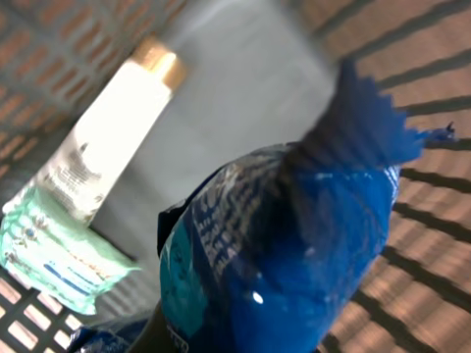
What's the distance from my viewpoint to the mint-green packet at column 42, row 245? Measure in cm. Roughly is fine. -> 28 cm
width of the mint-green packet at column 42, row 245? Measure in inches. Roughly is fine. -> 3 in
